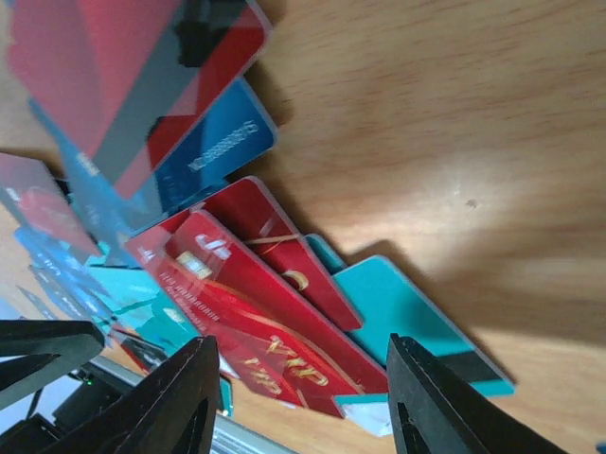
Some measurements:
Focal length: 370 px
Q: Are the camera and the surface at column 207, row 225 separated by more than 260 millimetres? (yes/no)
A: No
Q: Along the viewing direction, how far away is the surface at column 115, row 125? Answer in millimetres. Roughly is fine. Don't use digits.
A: One hundred three millimetres
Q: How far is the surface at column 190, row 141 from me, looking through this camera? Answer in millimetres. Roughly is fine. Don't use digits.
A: Ninety-two millimetres
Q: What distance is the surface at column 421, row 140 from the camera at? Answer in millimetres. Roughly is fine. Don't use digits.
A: Sixty-seven millimetres
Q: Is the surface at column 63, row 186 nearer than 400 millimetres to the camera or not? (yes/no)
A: Yes
